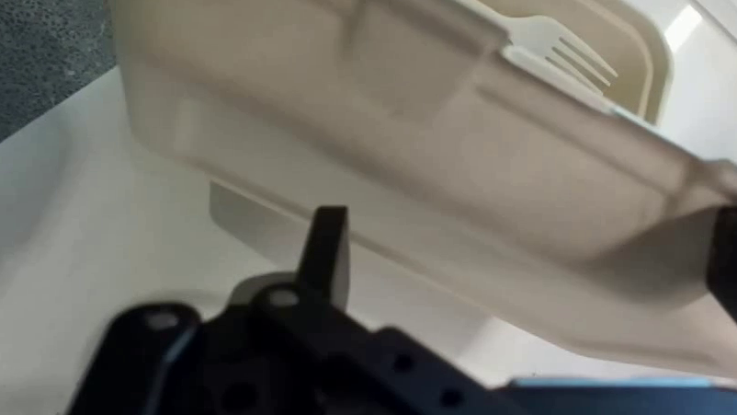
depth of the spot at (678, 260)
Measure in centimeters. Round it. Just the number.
16

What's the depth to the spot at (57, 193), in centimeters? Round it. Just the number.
28

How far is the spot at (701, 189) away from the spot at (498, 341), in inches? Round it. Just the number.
8

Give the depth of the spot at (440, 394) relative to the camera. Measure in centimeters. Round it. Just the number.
9

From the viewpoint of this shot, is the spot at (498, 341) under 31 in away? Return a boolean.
True

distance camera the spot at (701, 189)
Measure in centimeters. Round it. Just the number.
15

